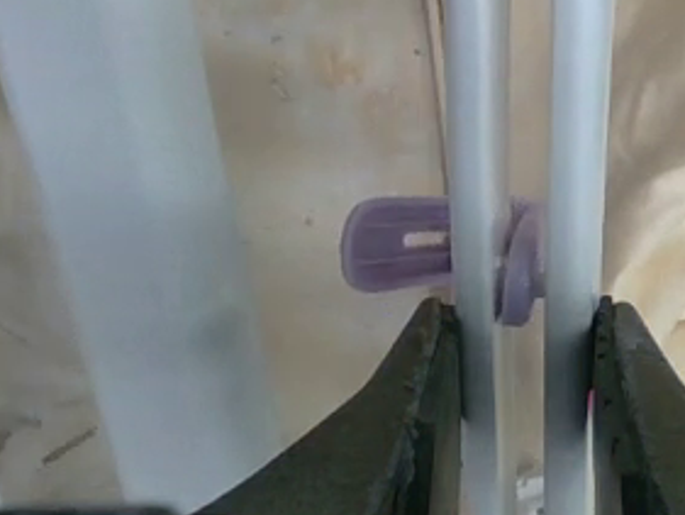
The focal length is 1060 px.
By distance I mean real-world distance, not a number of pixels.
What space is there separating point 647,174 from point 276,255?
10.2cm

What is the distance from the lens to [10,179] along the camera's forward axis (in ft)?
0.942

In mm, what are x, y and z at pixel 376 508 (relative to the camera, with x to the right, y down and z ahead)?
(3, 19, 81)

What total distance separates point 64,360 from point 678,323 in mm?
161

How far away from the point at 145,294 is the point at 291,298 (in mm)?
137

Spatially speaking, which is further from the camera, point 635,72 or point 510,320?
point 635,72

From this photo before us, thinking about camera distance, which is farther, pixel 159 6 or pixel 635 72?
pixel 635 72

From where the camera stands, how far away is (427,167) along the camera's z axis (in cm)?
27.8

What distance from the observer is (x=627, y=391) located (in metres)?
0.108

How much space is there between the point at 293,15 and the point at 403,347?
0.163 meters

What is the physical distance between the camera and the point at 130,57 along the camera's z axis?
13.3 cm

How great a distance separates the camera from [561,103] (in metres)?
0.112

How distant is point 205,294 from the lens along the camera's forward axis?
153 mm

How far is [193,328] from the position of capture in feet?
0.507

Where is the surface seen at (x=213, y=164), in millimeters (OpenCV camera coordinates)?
(-17, -13, 146)

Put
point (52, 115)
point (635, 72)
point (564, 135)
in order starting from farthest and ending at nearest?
point (635, 72) → point (52, 115) → point (564, 135)

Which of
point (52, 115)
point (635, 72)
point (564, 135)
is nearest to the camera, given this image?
point (564, 135)

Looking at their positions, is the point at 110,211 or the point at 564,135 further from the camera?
the point at 110,211

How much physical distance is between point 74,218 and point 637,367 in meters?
0.078

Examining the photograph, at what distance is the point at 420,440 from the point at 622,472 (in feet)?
0.068

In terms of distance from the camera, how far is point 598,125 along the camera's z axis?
0.372ft

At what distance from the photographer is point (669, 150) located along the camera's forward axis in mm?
236

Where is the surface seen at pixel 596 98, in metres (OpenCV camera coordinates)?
(0.028, -0.017, 0.111)
